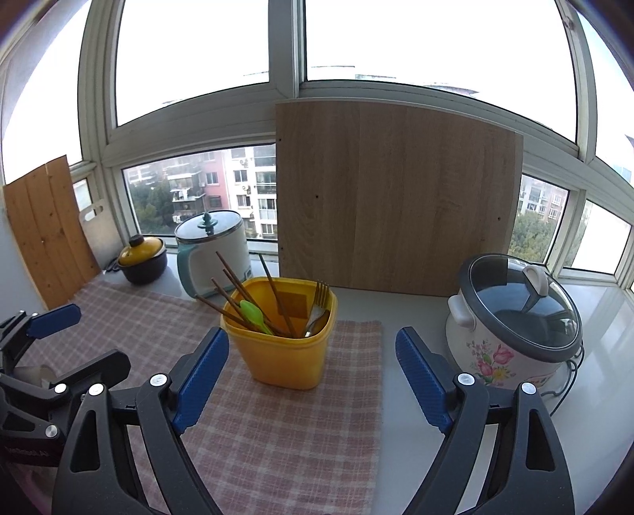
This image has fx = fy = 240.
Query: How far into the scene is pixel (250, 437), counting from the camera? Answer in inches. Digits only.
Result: 10.8
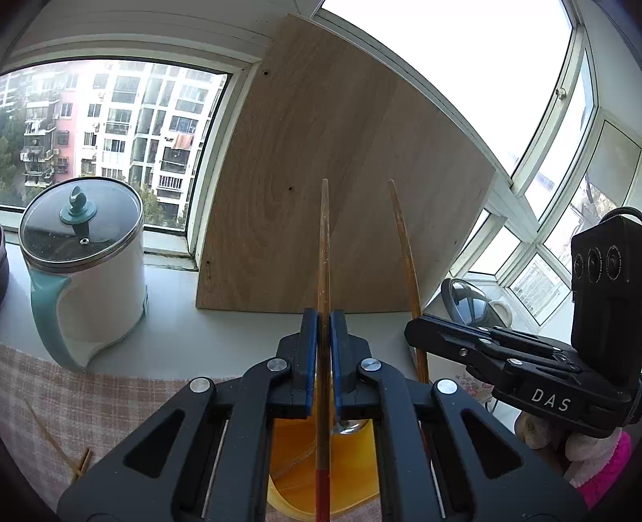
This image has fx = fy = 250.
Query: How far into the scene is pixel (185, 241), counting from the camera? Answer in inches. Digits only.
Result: 15.6
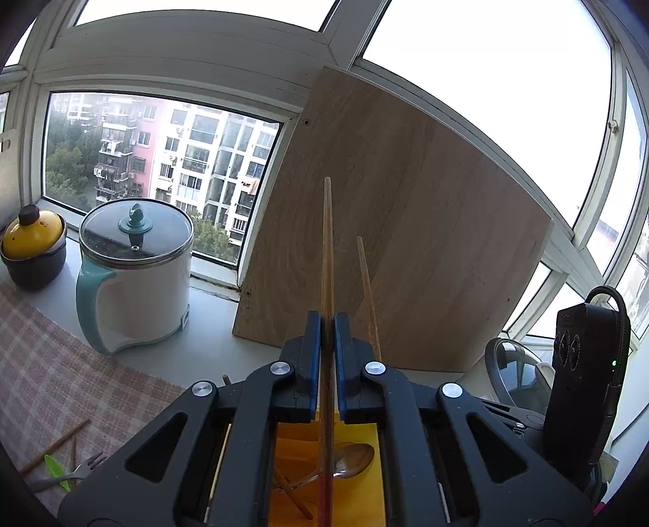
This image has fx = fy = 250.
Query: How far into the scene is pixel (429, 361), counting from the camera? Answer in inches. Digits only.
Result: 17.6
